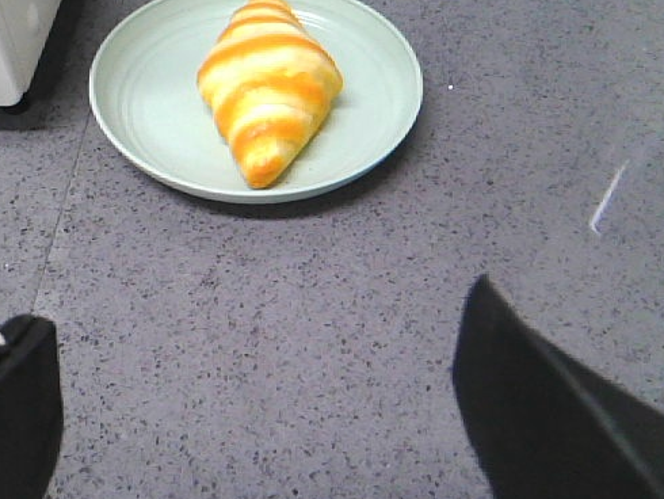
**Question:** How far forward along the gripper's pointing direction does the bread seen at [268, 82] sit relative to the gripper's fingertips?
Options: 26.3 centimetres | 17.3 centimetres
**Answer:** 26.3 centimetres

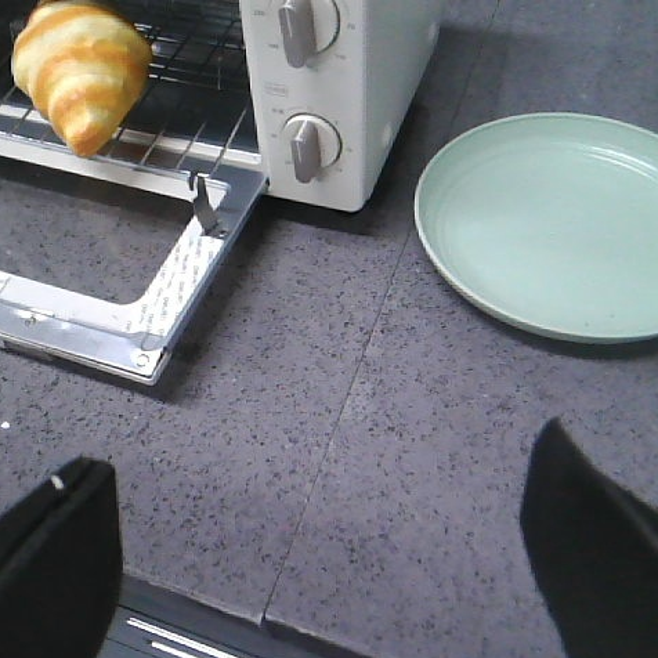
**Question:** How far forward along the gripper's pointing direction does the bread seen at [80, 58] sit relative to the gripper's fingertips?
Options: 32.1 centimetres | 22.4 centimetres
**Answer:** 32.1 centimetres

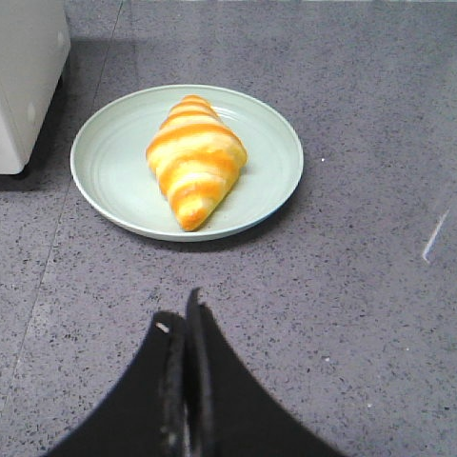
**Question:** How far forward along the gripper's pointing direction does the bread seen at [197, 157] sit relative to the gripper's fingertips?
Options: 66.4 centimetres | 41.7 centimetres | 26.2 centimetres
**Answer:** 26.2 centimetres

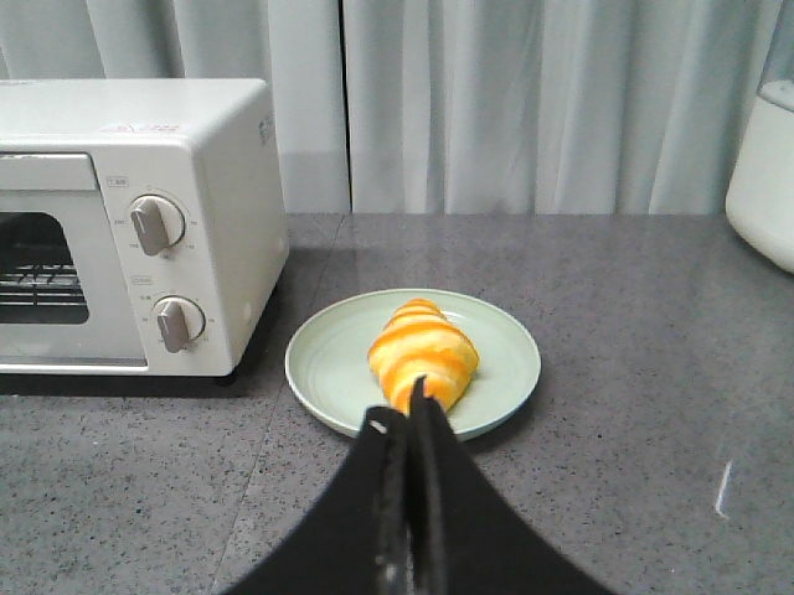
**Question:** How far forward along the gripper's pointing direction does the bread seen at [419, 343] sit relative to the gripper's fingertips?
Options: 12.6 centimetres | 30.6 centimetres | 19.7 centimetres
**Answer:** 30.6 centimetres

